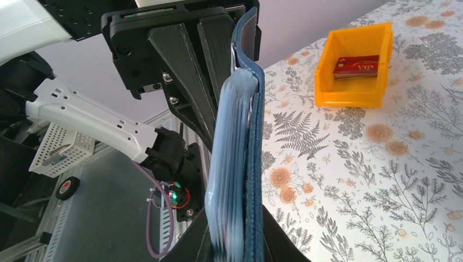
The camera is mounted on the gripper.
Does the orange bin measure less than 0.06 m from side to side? no
